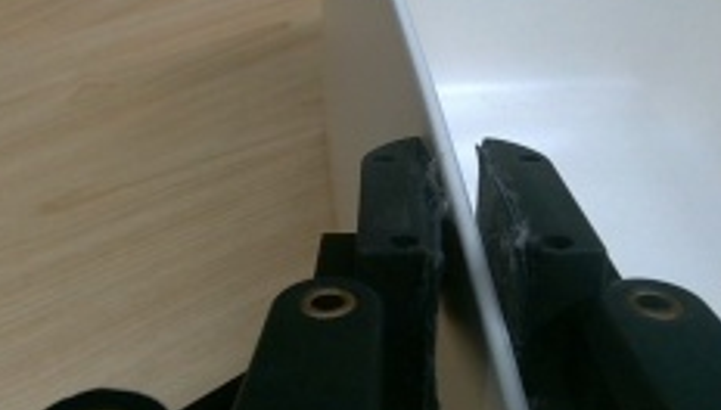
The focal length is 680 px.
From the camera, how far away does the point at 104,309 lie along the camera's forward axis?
238 mm

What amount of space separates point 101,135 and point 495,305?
0.250 meters

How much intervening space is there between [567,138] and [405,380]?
9.05 inches

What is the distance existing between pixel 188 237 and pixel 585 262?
20.5 centimetres

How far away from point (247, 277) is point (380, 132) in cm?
10.9

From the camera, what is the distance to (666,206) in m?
0.266

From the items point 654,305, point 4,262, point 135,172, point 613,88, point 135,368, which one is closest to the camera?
point 654,305

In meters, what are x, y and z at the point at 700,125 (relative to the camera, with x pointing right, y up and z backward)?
(0.147, 0.034, -0.283)

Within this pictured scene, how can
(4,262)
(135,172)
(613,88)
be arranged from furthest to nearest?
(613,88)
(135,172)
(4,262)

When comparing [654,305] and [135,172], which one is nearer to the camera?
[654,305]

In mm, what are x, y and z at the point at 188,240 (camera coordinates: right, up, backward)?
(-65, -13, -258)

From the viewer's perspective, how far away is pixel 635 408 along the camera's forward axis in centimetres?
6.1

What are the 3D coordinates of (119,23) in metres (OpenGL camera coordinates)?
(-0.121, 0.092, -0.341)

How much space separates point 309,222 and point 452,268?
0.590 ft

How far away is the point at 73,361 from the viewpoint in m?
0.225

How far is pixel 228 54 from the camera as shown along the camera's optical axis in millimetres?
330

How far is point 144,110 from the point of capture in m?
0.302

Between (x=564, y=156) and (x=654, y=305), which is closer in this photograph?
(x=654, y=305)

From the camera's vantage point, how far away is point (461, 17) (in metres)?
0.289

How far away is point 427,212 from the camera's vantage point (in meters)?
0.087

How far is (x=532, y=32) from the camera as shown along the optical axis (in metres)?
0.295

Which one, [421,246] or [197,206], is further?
[197,206]

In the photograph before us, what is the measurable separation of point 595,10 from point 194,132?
0.601ft
